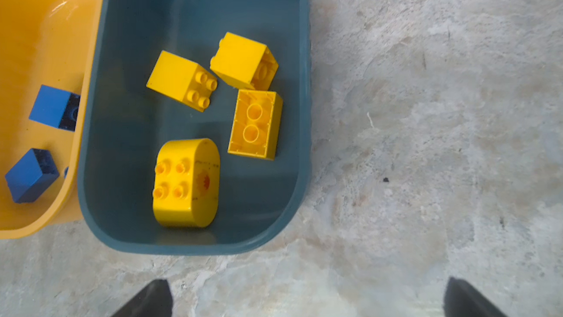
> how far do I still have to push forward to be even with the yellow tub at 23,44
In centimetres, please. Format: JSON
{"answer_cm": 25}
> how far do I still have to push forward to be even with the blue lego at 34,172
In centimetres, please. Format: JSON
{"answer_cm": 17}
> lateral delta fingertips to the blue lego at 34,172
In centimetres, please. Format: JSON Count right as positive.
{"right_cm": -25}
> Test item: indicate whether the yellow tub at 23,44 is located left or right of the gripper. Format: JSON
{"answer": "left"}
